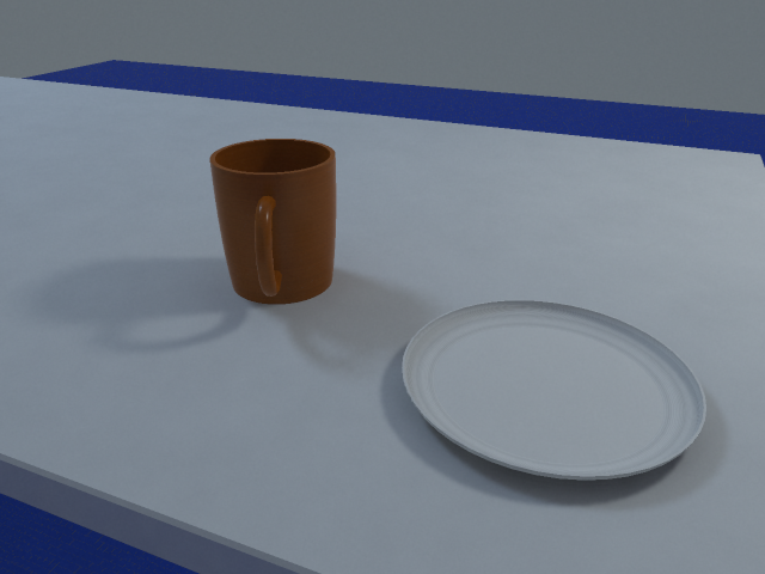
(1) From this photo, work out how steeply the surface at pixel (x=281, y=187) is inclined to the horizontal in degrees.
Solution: 90
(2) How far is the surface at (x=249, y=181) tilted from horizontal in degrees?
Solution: 90
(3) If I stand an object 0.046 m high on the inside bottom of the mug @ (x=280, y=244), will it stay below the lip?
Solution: yes
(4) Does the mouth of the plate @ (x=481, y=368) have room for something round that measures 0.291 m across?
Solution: no
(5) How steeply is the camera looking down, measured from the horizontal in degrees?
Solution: 28
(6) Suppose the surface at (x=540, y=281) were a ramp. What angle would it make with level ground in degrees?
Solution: 0
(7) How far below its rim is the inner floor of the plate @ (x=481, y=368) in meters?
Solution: 0.010
